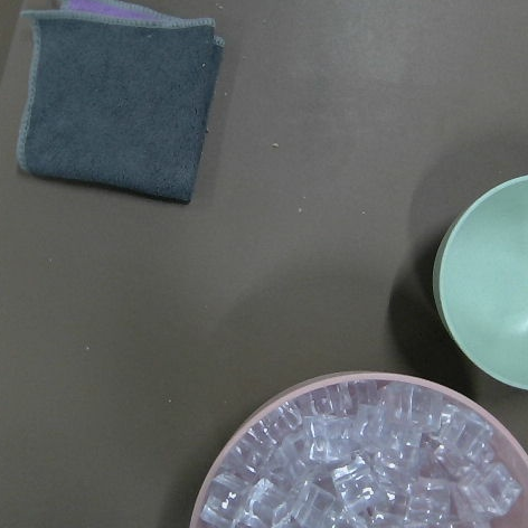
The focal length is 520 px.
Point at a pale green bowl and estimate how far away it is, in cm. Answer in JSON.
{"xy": [517, 265], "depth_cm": 36.4}
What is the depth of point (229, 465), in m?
0.290
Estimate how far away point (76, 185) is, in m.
0.368
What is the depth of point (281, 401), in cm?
27.4
